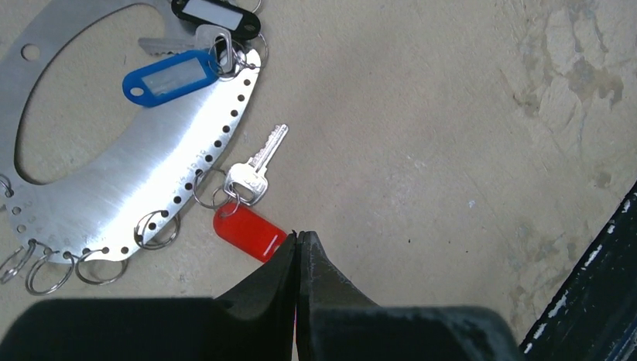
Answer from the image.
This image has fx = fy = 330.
What's the distance from my viewpoint to the surface at 88,288 in metres?
Answer: 0.186
Can you tell how far the surface at 505,61 is from the camera in metres?
Answer: 0.223
I need to know: is the surface at 275,311 nearer the camera than the surface at 8,140 is? (Y/N)
Answer: Y
What distance is the surface at 39,139 from the camera at in metres?
Answer: 0.179
What's the z-distance of the surface at 351,232 from the camera in metres?
Answer: 0.210
Need depth of the surface at 388,111 from the camera. Use metres.
Answer: 0.211
